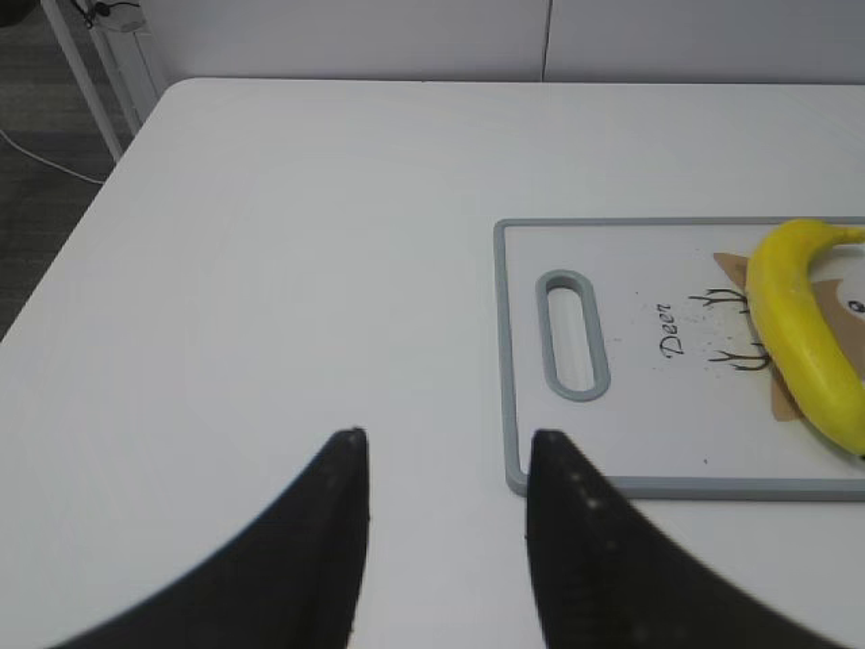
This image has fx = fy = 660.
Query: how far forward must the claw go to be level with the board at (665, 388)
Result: Close to 26 cm.
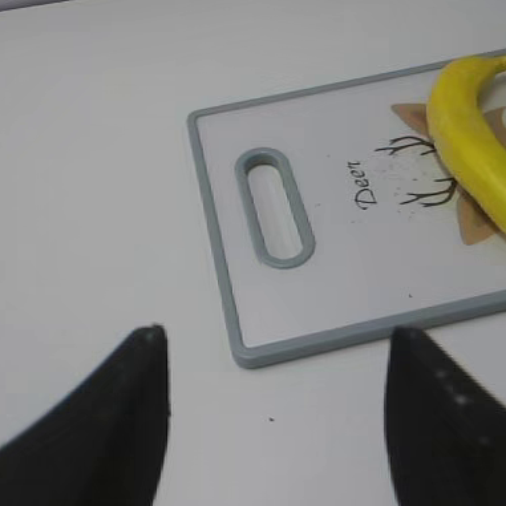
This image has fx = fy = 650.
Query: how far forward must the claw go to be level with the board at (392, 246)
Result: Close to 28 cm.
